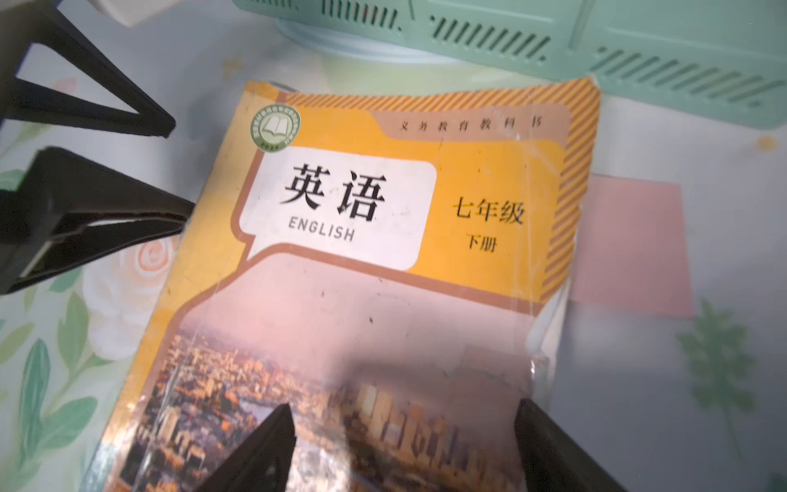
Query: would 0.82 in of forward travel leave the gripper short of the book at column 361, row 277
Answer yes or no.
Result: Yes.
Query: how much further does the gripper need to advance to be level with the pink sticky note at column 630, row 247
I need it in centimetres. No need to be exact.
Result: 4 cm.
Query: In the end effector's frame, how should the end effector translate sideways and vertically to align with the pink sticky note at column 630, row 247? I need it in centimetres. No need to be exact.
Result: 9 cm to the right, 4 cm up.
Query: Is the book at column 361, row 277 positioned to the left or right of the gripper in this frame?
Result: Left.
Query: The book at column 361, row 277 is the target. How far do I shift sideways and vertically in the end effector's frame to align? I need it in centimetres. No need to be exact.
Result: 2 cm to the left, 2 cm up.
